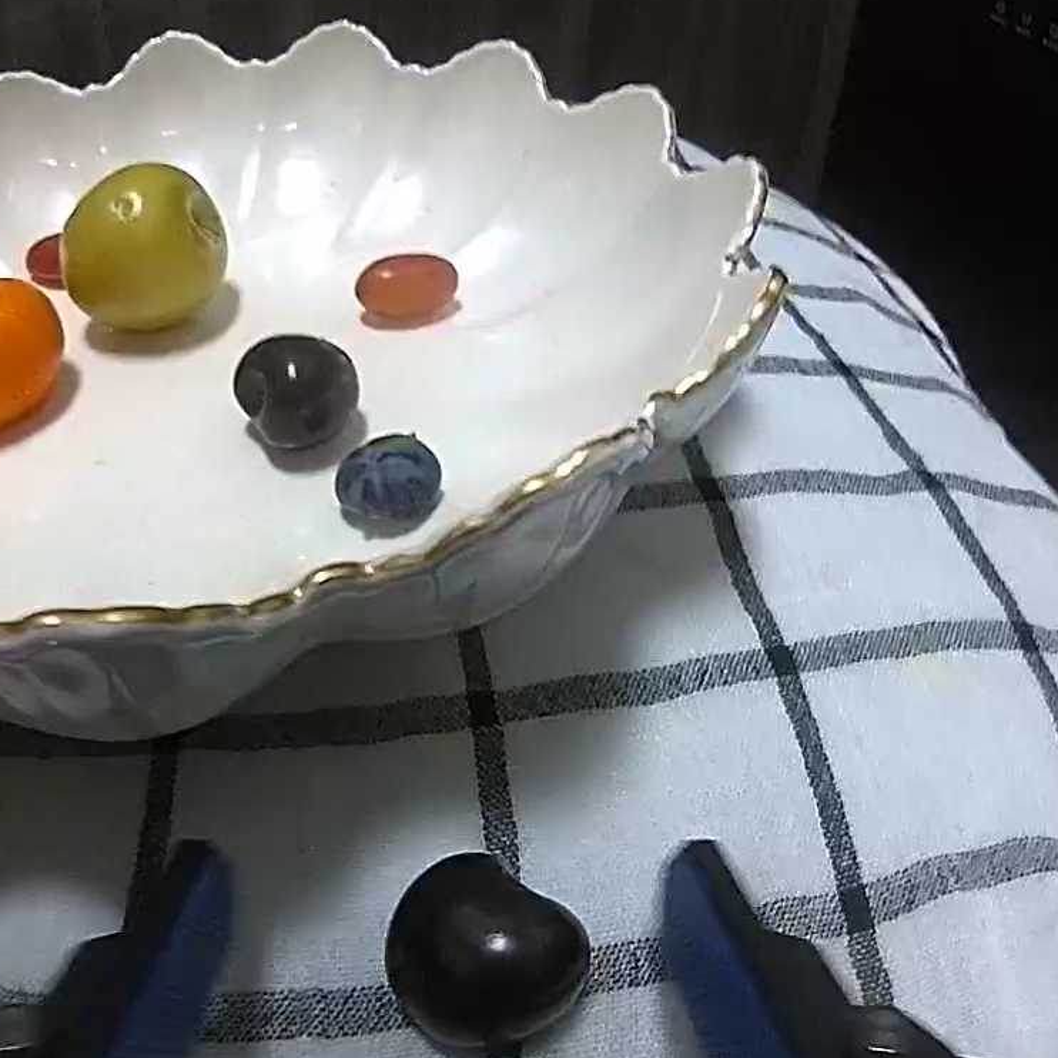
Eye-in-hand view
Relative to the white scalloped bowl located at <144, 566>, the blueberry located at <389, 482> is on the right in the image.
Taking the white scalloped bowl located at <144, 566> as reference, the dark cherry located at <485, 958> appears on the right side in the photo.
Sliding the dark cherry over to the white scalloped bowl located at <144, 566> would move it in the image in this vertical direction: up.
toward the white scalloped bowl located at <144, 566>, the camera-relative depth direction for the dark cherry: farther
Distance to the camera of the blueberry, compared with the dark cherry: farther.
